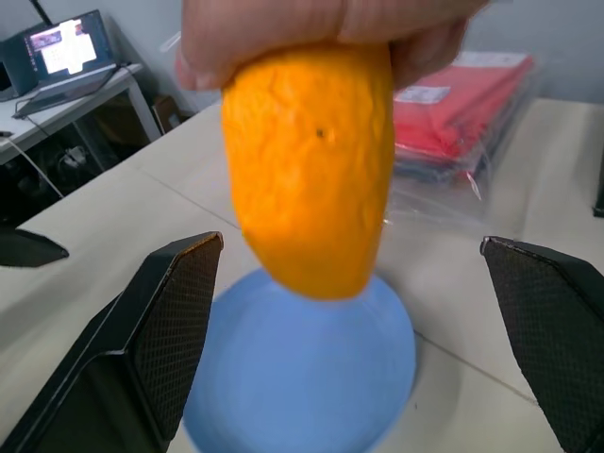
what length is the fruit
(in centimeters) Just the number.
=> 6.9
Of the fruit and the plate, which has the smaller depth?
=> fruit
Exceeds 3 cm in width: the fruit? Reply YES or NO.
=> YES
